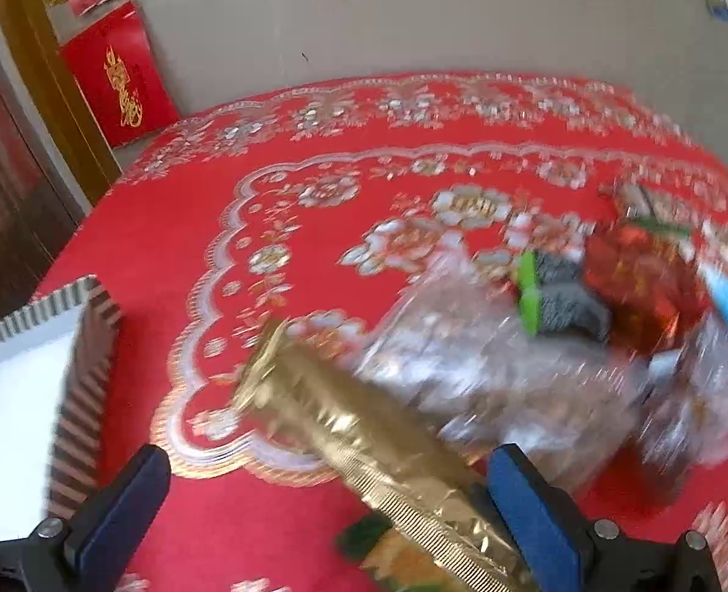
i need the depth for pixel (x=49, y=453)
A) 0.112 meters B) 0.179 meters C) 0.286 meters D) 0.070 meters

A)

Give the range difference of pixel (x=137, y=161) relative to pixel (x=309, y=430).
A) 0.315 meters B) 1.231 meters C) 0.622 meters D) 2.434 meters

A)

For this image, is pixel (x=388, y=459) less than 0.062 meters away from the camera?
A) Yes B) No

B)

Work out how far pixel (x=233, y=586) is from the camera's viewpoint.
A) 0.228 meters B) 1.009 meters C) 0.108 meters D) 0.479 meters

C)

Report the depth value at pixel (x=541, y=413).
A) 0.116 meters B) 0.029 meters C) 0.058 meters

A)

For this image, determine the depth of pixel (x=501, y=366).
A) 0.060 meters B) 0.127 meters

B)

